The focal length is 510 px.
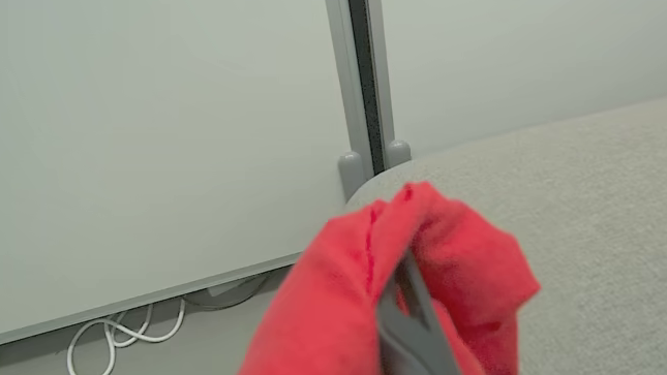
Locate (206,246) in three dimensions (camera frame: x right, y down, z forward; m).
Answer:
(-0.206, 0.097, 0.833)

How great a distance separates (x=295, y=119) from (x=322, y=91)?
0.06m

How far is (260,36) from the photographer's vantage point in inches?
27.81

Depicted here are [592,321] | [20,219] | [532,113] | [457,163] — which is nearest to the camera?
[592,321]

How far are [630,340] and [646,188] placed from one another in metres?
0.15

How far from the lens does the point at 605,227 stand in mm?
332

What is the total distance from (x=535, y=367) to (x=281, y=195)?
60.2 cm

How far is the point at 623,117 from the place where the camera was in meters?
0.50

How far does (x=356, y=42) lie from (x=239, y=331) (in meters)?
0.50

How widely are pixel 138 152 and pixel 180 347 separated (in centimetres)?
32.7

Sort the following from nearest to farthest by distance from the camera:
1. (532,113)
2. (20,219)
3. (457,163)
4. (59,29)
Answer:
1. (457,163)
2. (59,29)
3. (20,219)
4. (532,113)

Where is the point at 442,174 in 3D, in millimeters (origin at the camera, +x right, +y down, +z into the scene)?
(101, -12, 467)

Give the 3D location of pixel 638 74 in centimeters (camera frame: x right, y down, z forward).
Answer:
(52.5, -19.6, 84.1)

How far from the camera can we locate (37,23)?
649 mm

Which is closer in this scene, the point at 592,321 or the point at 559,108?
the point at 592,321

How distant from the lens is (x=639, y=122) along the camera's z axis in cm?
46.8

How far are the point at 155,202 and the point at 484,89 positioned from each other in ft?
1.77

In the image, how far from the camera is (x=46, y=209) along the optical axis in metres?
0.75

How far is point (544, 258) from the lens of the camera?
321 mm

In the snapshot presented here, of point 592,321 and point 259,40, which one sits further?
point 259,40

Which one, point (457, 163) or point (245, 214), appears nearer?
point (457, 163)

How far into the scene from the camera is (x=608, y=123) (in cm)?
48.9

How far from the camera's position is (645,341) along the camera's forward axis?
247 millimetres
